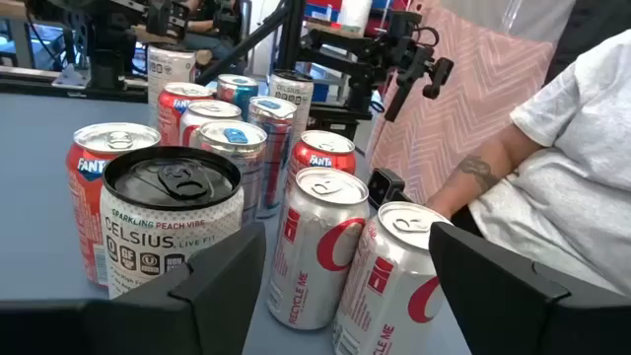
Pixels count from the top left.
Query: Could you estimate how far point column 71, row 100 is from the camera? (Unit: centimetres) Spell it out.
Result: sixty-three centimetres
Query: Find which of point column 306, row 170 and point column 319, row 39 lies farther from the camera.
Result: point column 319, row 39
Query: distance camera point column 553, row 177
(Unit: centimetres) Spell it out.
Result: fifty-five centimetres
Query: Distance to point column 542, row 256 exceeds distance to point column 525, row 272 by how much? (Unit: centimetres) Spell it out.
Result: forty-nine centimetres
Query: From this vantage point, how far off is point column 335, row 161? (Unit: centimetres) Spell it out.
Result: thirty centimetres
